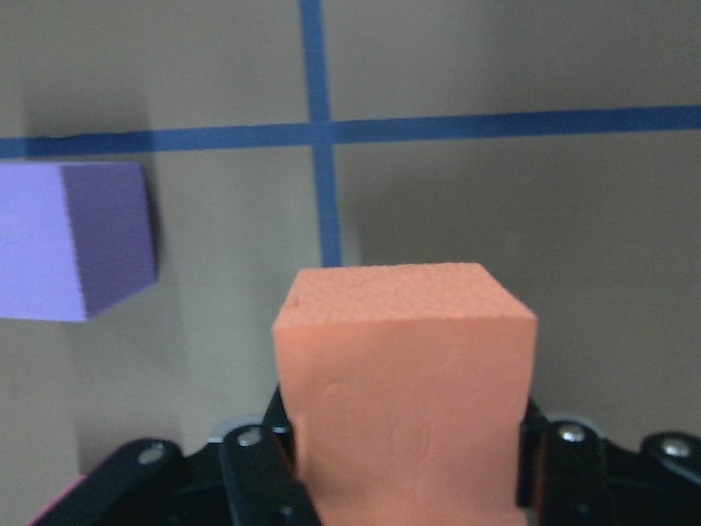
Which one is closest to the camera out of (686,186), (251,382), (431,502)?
(431,502)

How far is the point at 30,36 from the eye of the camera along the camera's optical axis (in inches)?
9.30

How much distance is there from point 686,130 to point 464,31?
102 mm

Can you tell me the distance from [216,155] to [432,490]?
0.580 ft

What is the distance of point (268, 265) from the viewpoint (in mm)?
246

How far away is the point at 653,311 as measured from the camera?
230 mm

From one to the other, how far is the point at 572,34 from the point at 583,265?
0.098 meters

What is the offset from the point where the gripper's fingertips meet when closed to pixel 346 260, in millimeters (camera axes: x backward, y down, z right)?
(-82, -39, -18)

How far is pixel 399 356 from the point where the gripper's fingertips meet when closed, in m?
0.049

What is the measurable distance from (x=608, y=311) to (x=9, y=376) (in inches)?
12.13

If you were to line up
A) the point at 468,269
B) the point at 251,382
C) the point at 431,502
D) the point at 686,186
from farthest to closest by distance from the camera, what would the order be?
1. the point at 251,382
2. the point at 686,186
3. the point at 468,269
4. the point at 431,502

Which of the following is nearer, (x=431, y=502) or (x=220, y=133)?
(x=431, y=502)

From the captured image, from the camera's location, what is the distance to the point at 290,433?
0.354 ft

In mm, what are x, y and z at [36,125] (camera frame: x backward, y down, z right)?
(-244, -65, -155)

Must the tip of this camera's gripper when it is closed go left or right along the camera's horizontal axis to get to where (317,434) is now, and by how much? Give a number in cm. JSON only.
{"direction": "left", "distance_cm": 2.1}

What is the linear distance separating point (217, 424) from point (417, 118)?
7.22 inches

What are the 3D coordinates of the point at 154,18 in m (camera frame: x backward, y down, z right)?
(-0.228, -0.109, -0.091)

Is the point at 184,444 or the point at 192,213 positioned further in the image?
the point at 184,444

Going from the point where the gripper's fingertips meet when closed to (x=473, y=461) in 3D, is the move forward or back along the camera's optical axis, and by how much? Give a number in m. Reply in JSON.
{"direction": "back", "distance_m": 0.040}

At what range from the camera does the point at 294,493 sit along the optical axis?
0.084m

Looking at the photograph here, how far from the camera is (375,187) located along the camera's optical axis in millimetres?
233

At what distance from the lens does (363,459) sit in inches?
4.65

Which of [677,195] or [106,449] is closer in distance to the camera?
[677,195]

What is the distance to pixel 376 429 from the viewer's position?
117mm

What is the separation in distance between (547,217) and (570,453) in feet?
0.472

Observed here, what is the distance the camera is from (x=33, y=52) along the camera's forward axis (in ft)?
0.779

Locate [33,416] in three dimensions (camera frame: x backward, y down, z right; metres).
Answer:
(-0.279, 0.085, -0.179)
